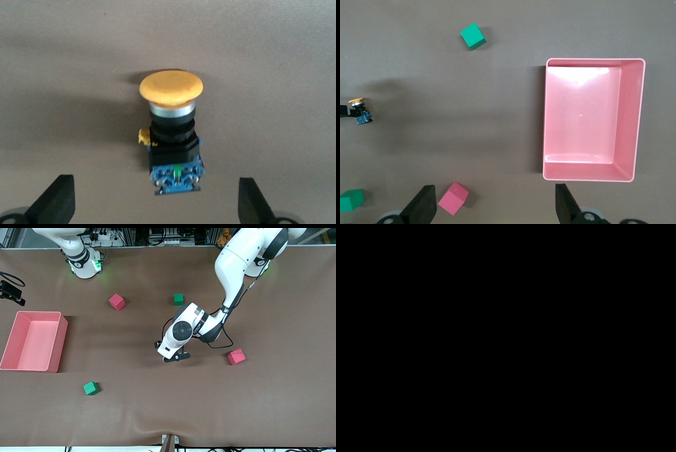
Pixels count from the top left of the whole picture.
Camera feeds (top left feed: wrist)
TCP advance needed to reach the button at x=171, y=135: 13 mm.
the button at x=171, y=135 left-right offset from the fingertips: 8 mm to the right.
